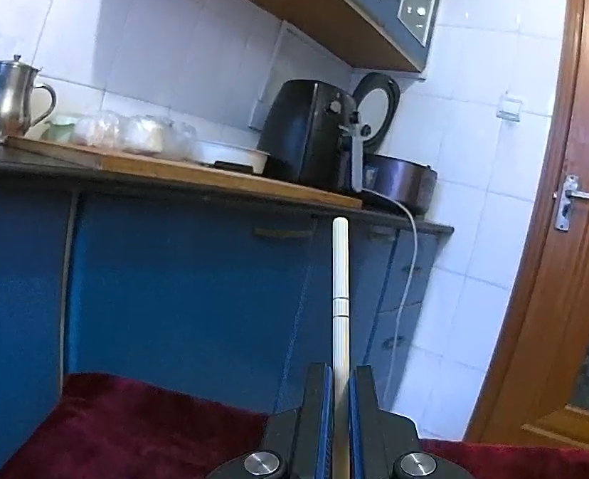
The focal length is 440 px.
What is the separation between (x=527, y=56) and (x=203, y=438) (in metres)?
1.507

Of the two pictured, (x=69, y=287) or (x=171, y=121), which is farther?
(x=171, y=121)

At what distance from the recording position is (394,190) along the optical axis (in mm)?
1295

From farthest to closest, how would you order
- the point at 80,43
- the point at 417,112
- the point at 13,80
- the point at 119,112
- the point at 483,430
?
the point at 417,112 → the point at 483,430 → the point at 119,112 → the point at 80,43 → the point at 13,80

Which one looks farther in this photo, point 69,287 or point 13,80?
point 13,80

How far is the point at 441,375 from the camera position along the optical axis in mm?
1428

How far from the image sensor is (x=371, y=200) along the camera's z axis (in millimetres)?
1196

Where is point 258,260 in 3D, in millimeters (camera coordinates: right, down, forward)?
(-58, 33, 703)

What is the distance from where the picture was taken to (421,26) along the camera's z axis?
137.4 cm

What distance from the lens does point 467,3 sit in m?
1.388

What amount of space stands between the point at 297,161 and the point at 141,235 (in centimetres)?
62.0

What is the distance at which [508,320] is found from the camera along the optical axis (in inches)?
50.46

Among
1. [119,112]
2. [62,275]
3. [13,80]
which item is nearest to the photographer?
[62,275]

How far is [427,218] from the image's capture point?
4.820ft

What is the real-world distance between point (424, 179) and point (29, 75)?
1.105 metres

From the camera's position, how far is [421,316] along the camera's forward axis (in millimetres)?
1479

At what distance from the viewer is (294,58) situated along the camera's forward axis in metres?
1.357

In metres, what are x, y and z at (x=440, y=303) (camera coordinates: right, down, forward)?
(0.500, 0.219, 1.440)

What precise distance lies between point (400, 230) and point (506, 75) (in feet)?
2.394

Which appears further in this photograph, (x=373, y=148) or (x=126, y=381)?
(x=373, y=148)

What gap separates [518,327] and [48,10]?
1.554 m

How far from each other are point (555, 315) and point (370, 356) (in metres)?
0.611

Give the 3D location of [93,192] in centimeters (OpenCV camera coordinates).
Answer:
(-22.0, -5.3, 44.4)
